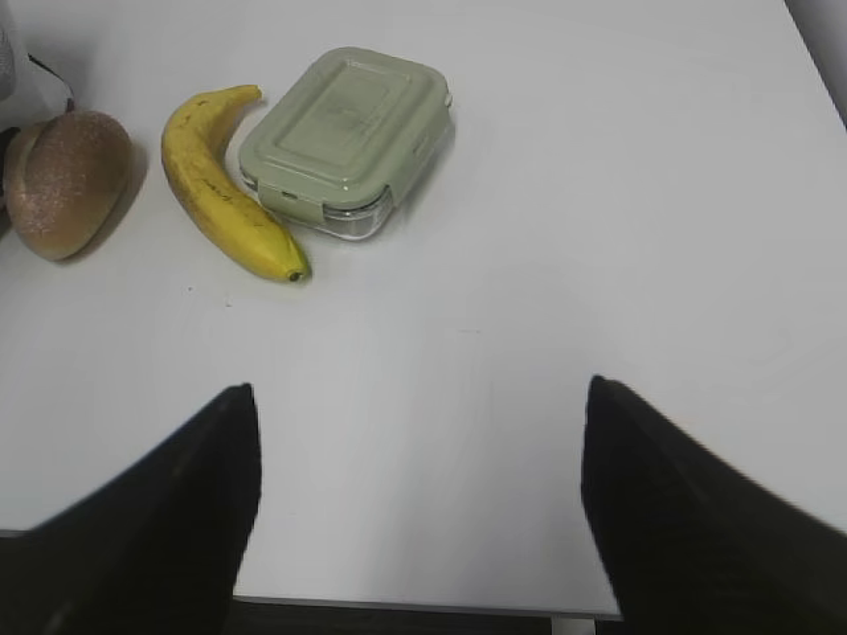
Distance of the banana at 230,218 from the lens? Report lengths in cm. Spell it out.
forty centimetres
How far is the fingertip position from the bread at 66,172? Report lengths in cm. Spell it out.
thirty-seven centimetres
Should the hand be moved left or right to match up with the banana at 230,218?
left
